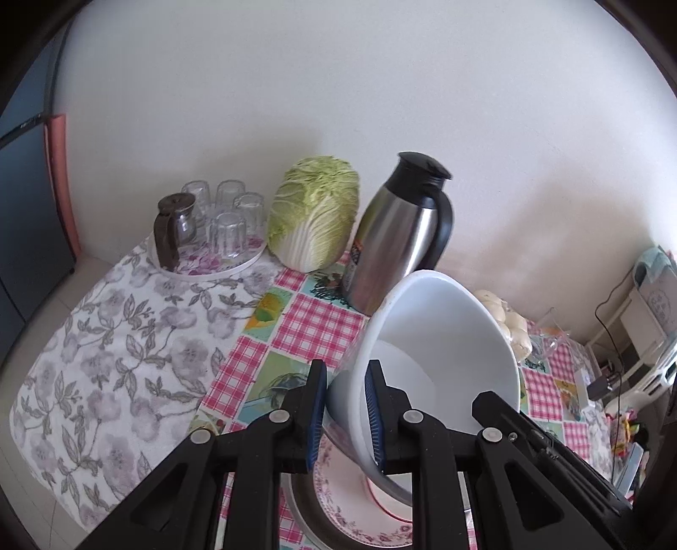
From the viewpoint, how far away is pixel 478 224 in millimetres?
501

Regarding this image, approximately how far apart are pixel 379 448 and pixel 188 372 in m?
0.321

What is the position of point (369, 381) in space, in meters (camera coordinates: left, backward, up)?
(-0.011, -0.104, -0.035)

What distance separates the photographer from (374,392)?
9.4cm

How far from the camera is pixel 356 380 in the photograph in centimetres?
8.3

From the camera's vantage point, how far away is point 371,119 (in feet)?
1.335

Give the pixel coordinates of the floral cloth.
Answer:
[119,347]

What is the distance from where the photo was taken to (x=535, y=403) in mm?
382

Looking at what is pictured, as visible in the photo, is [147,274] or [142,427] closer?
[142,427]

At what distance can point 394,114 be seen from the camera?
1.280 ft

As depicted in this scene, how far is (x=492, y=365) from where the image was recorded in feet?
0.451

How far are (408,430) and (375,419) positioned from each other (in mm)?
13

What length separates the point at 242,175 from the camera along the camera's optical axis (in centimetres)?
52.7

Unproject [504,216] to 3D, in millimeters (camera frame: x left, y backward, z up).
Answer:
(-356, -470, 178)

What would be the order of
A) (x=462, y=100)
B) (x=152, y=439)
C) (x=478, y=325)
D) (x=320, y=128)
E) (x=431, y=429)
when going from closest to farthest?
(x=431, y=429) < (x=478, y=325) < (x=152, y=439) < (x=462, y=100) < (x=320, y=128)

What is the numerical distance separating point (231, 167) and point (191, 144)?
14.0 centimetres

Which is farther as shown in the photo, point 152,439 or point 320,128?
point 320,128

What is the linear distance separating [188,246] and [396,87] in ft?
1.617
